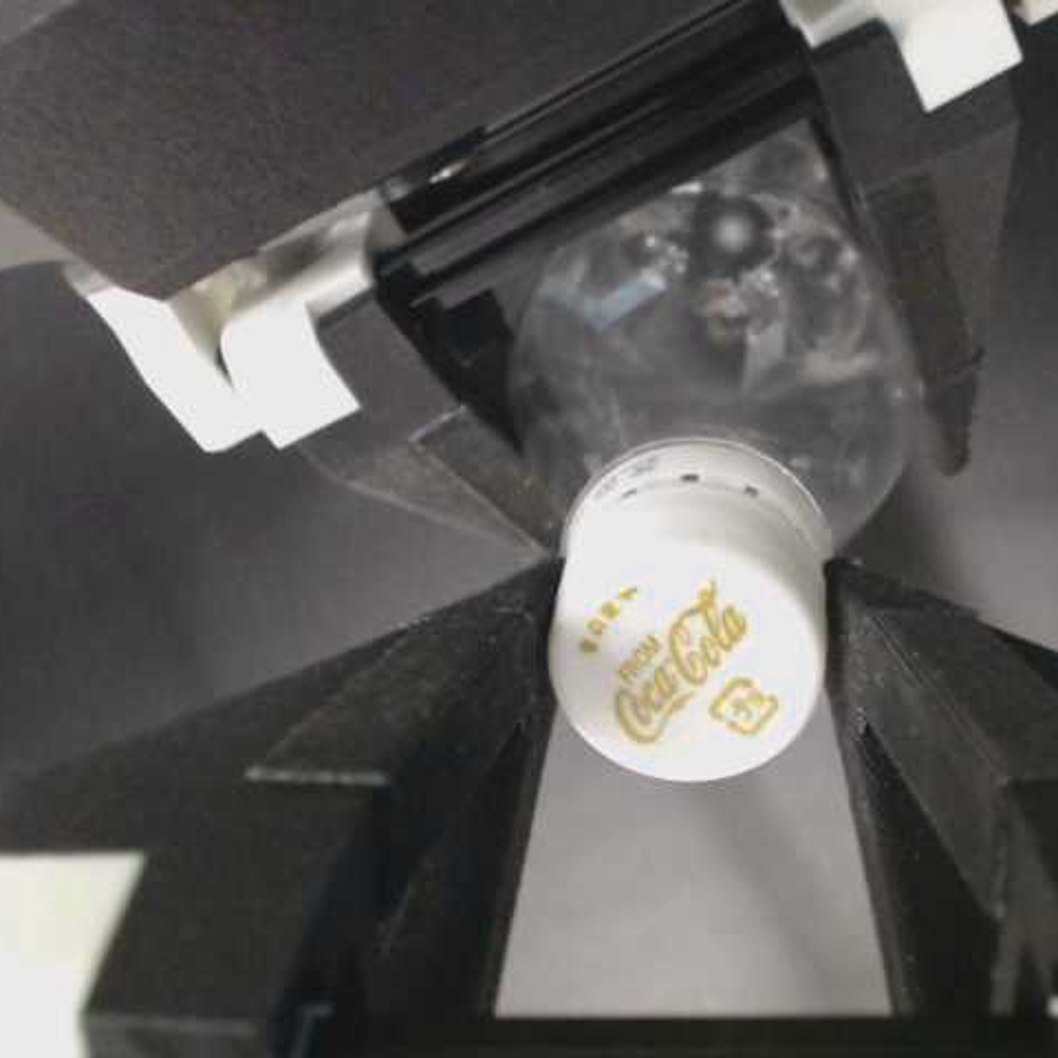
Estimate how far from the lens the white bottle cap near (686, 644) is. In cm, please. 15.0 centimetres
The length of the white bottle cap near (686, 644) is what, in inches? 1.6 inches
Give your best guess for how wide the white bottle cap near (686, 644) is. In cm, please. 2.8 centimetres
